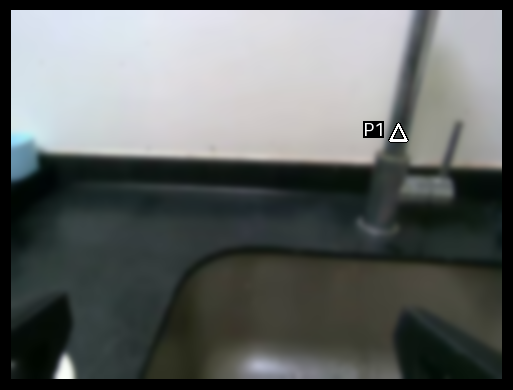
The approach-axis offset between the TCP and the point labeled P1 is 11.1 inches.
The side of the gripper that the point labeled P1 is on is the right.
